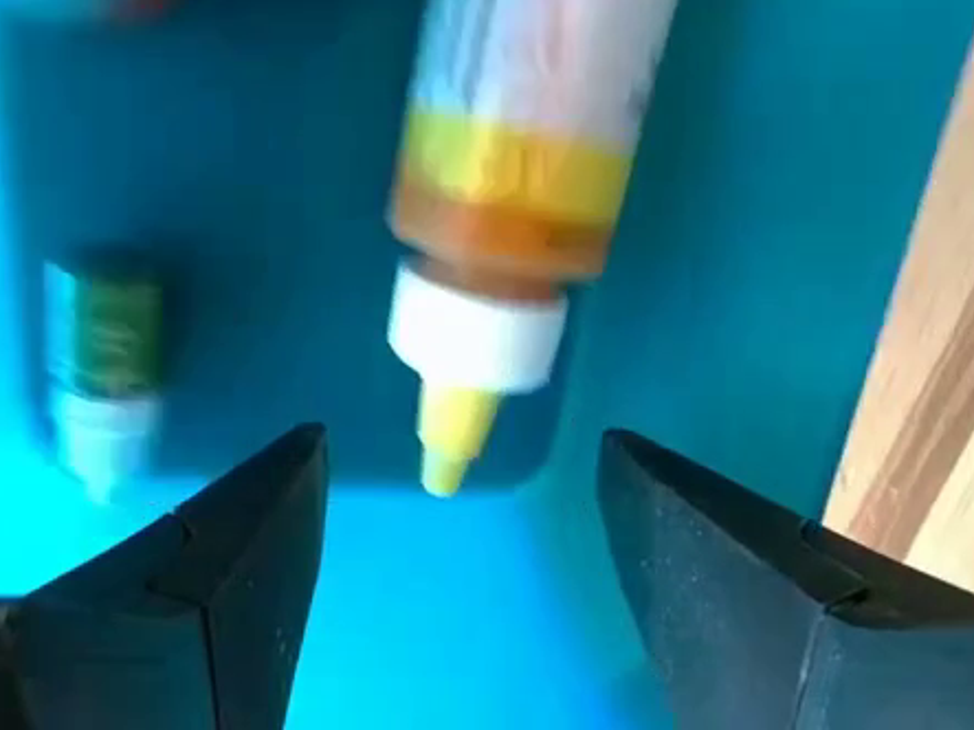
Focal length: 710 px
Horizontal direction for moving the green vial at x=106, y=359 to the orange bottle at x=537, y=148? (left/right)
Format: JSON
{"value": "right"}
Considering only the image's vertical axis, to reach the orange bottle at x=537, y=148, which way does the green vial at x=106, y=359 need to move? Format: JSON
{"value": "up"}
